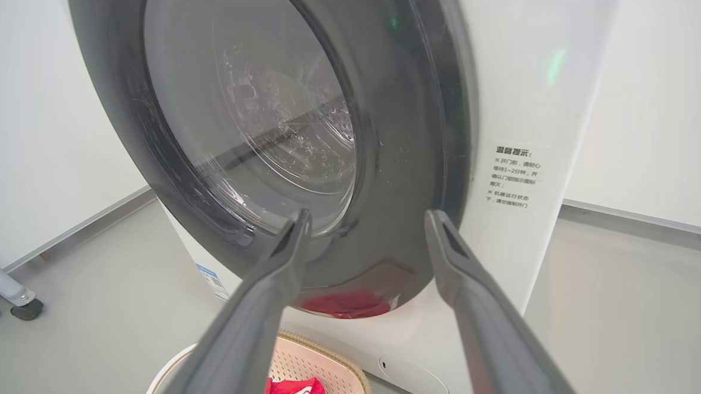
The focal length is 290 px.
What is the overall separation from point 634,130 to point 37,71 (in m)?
1.392

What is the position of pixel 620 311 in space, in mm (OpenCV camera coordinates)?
(538, 230, 556)

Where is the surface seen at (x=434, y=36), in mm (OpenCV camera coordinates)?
(42, -80, 141)

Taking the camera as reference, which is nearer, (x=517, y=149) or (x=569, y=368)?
(x=517, y=149)

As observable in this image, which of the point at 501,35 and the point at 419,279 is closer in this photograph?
the point at 501,35

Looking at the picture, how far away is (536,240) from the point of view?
211 mm

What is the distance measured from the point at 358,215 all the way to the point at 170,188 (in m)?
0.307

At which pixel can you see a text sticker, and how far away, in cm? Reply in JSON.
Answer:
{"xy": [513, 177], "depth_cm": 19.4}

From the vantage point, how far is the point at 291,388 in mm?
427

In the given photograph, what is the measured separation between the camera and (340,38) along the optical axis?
166 mm

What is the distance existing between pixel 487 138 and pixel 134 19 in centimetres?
35.6

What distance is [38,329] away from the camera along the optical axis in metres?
0.660

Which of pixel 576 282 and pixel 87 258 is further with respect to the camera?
pixel 87 258

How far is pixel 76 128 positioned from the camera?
31.40 inches

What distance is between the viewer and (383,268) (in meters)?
0.250

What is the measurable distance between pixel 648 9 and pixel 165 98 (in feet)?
2.594

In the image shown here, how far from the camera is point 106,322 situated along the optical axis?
665 millimetres

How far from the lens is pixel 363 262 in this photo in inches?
10.31
